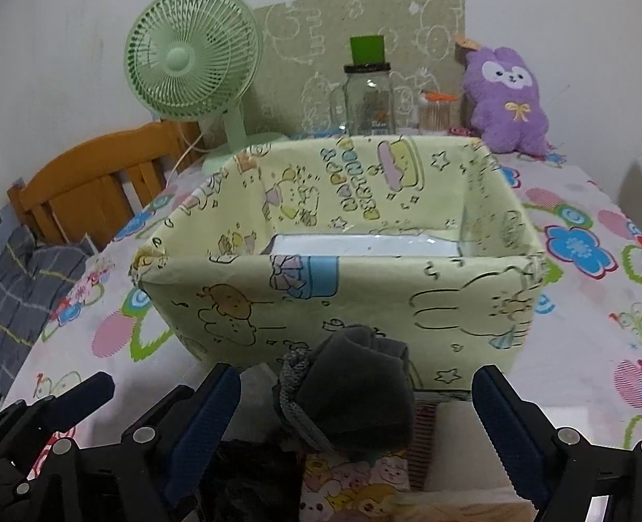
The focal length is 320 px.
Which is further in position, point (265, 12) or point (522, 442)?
point (265, 12)

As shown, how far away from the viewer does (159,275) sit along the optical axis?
0.138 meters

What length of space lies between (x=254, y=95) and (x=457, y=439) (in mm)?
654

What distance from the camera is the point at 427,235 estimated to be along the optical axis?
258 millimetres

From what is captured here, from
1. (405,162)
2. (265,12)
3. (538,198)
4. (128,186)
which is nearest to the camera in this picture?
(405,162)

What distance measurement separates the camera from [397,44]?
0.482 meters

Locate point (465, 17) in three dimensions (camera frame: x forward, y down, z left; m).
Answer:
(0.416, -0.450, -0.242)

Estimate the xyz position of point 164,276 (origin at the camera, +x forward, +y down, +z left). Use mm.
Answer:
(137, 6, 73)

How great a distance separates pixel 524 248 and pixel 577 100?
64.0 cm

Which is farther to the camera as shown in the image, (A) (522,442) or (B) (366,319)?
(B) (366,319)

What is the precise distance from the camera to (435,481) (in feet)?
0.372

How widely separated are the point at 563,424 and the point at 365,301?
0.388 ft

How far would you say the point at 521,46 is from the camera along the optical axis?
0.419m

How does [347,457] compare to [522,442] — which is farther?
[347,457]

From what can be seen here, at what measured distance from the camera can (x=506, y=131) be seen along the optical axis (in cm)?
40.5

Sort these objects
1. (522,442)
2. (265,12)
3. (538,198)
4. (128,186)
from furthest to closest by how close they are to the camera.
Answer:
(128,186)
(265,12)
(538,198)
(522,442)

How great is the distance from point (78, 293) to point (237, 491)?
0.351m

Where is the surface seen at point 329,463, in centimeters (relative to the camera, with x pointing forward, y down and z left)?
(12.4, 9.0, -0.2)

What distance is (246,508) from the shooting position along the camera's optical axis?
0.096 m

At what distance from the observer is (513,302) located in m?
0.108

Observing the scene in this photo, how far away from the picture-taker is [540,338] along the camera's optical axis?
0.573ft

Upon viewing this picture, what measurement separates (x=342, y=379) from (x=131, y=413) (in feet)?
0.580

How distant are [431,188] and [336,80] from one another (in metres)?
0.428
